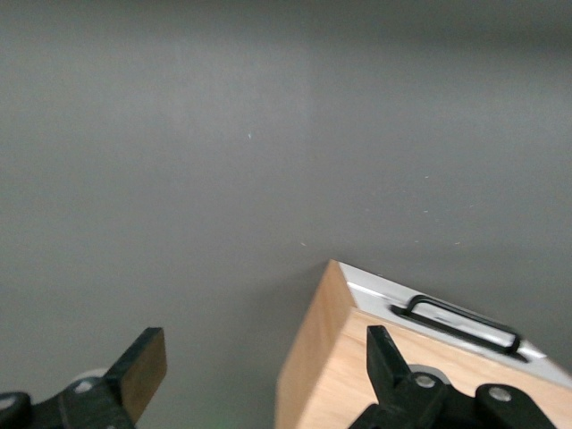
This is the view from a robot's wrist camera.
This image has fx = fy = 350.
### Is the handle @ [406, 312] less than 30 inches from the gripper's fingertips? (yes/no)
yes

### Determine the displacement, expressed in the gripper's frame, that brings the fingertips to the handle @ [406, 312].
6.5 inches to the right; 3.4 inches down; 11.2 inches forward

